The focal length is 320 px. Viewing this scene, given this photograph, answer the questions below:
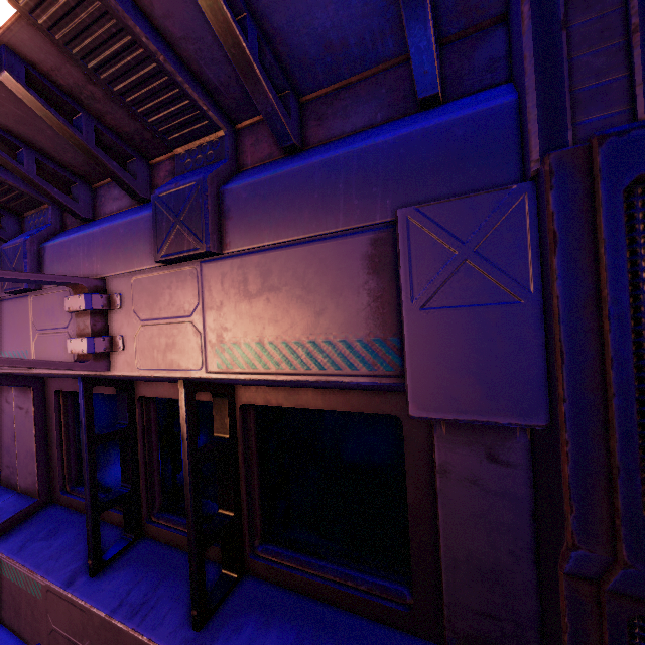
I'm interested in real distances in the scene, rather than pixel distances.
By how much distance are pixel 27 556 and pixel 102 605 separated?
1.19m

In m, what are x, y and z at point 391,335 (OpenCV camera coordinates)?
(0.28, 0.05, 1.31)

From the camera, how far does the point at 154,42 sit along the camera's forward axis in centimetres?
138

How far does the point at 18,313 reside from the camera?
8.87 feet

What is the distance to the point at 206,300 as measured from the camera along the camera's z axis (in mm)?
1759

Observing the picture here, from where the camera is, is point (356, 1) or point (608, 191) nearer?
point (608, 191)

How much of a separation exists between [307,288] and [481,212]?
2.47 ft

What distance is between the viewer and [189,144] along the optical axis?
73.5 inches

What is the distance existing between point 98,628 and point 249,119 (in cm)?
354

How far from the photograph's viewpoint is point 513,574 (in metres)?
1.50

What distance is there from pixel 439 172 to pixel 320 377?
95 centimetres

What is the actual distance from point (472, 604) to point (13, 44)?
11.3 feet

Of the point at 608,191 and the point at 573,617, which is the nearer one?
the point at 608,191

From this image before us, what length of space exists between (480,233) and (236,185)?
3.88ft

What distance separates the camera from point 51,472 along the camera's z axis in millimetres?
3564

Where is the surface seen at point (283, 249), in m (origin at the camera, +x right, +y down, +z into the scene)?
(-0.18, -0.35, 1.53)

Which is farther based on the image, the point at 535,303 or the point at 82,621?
the point at 82,621

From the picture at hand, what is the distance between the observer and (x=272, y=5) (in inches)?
50.1

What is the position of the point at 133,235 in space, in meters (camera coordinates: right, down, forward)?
(-1.17, -0.54, 2.00)

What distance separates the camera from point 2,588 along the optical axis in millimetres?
2965

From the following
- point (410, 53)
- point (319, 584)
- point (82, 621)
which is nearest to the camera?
point (410, 53)

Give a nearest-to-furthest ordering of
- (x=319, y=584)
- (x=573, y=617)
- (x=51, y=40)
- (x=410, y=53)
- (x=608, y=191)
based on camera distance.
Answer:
(x=608, y=191)
(x=573, y=617)
(x=410, y=53)
(x=51, y=40)
(x=319, y=584)

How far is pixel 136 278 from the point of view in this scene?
6.61 ft
